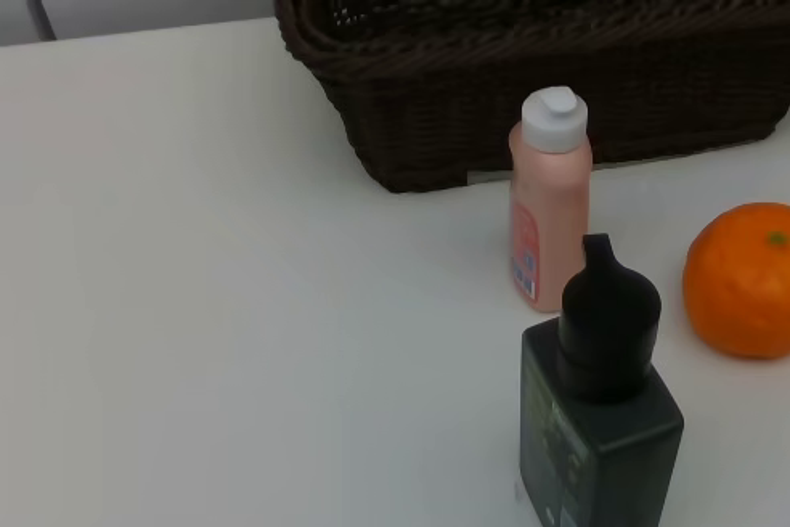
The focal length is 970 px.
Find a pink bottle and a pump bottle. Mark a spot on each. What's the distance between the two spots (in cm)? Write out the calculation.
Pink bottle: pixel (546, 196), depth ≈ 42.2 cm
Pump bottle: pixel (598, 442), depth ≈ 30.0 cm
Offset across the image ≈ 9.9 cm
Depth offset = 42.2 - 30.0 = 12.2 cm
Total distance = sqrt(offset across the image^2 + depth offset^2) = sqrt(9.9^2 + 12.2^2) = 15.7 cm
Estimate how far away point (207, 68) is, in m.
0.595
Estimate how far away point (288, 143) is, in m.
0.553
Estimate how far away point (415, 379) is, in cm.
44.8
